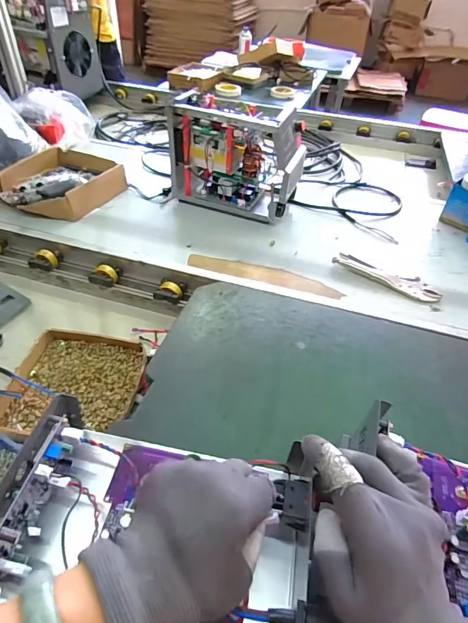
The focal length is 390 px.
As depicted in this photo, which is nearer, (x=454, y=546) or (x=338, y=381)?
(x=454, y=546)

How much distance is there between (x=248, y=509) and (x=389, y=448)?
0.131 meters

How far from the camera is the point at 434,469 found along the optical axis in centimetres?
36.7

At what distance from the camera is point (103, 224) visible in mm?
909

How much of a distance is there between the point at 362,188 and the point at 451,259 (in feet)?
1.136

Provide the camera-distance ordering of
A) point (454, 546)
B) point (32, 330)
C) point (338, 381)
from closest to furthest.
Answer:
point (454, 546) → point (338, 381) → point (32, 330)

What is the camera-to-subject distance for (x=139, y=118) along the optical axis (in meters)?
1.637

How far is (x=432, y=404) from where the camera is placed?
592mm

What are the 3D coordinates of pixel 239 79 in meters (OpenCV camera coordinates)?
(0.027, -1.064, 1.798)

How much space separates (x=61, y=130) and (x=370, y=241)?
3.026 ft

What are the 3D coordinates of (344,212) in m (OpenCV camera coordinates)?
(0.281, -0.253, 0.998)

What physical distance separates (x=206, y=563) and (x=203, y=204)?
2.874ft

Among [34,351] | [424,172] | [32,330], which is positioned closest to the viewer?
[34,351]

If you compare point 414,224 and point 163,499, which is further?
point 414,224

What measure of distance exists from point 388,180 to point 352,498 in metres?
1.325

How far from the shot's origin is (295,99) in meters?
1.760

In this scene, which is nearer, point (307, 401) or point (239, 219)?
point (307, 401)

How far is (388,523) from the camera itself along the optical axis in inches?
9.61

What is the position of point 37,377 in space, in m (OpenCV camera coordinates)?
(-0.329, 0.111, 0.659)

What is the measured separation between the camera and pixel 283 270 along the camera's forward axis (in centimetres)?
82.4

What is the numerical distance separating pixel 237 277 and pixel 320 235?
0.248 m

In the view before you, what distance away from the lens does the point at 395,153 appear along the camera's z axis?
4.993ft

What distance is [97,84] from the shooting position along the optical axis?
1618 millimetres
